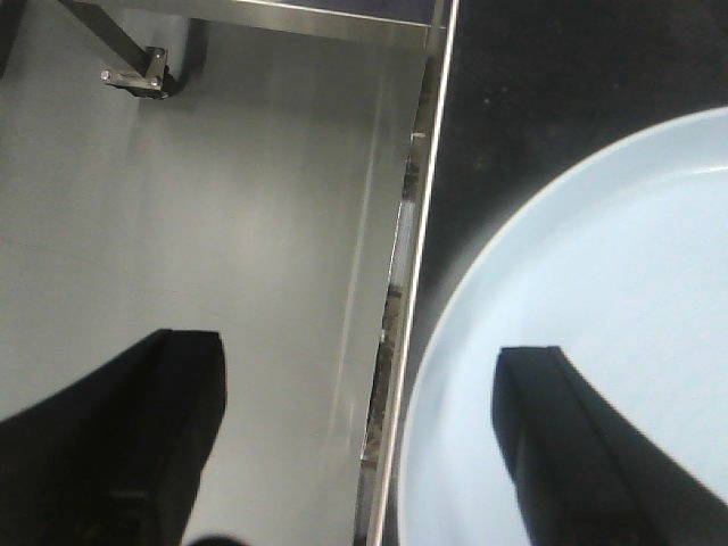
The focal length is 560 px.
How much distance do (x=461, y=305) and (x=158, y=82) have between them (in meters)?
0.882

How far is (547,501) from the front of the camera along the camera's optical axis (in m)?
0.082

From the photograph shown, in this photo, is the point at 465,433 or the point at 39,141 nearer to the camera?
the point at 465,433

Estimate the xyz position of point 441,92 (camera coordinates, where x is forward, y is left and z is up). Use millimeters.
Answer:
(160, -25, 44)

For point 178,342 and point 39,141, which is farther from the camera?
point 39,141

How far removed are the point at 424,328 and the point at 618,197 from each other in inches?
2.47

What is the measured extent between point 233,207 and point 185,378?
2.968 feet

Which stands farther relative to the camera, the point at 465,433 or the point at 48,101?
the point at 48,101

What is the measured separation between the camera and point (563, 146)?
0.156m

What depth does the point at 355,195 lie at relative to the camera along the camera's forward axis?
975mm

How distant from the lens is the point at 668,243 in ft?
0.505

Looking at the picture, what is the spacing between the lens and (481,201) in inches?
6.10

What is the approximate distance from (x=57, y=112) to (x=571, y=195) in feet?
3.522

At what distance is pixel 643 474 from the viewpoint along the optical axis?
7.9 cm

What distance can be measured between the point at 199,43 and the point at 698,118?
100.6cm

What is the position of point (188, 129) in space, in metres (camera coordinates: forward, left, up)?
(1.003, 0.291, 0.208)

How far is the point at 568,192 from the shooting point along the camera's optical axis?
0.146 meters

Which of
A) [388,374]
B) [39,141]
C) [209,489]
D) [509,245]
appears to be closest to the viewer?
[509,245]

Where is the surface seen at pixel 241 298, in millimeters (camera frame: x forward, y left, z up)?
(967, 190, -90)

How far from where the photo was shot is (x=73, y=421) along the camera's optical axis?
82mm

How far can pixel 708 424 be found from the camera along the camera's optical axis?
172mm

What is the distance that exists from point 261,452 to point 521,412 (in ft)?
3.007

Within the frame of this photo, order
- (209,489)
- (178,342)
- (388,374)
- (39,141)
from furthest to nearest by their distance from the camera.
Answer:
(39,141), (209,489), (388,374), (178,342)
